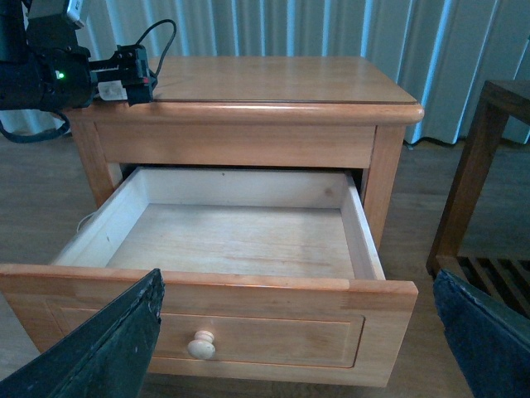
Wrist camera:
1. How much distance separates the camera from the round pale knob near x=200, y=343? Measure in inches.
11.6 inches
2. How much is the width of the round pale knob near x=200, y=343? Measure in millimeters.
23 millimeters
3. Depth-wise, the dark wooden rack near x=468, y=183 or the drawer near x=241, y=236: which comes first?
The drawer
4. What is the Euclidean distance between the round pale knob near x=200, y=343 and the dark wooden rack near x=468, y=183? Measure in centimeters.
64.6 centimeters
